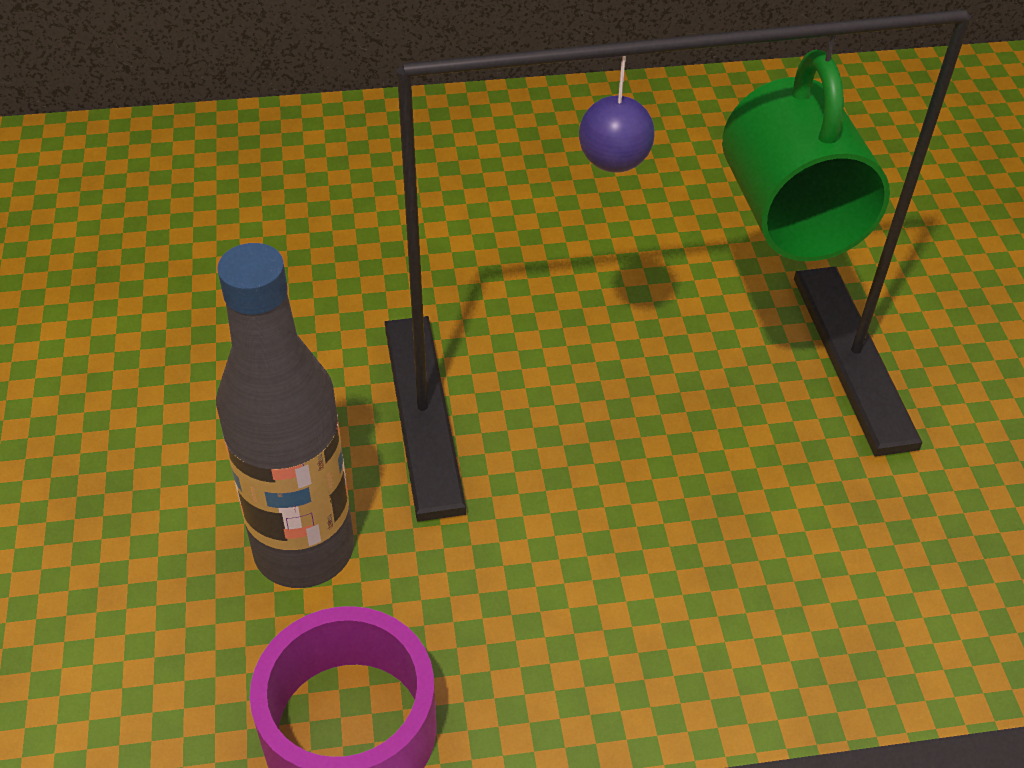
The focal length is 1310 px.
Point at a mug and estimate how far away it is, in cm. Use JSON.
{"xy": [794, 142], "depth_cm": 69.5}
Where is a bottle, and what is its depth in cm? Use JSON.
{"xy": [281, 428], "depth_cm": 64.8}
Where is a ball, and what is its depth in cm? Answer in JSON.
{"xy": [616, 134], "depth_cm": 66.9}
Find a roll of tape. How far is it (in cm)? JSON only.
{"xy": [338, 648], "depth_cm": 70.9}
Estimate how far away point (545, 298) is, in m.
0.911
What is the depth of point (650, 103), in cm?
105.5
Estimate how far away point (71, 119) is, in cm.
103.0
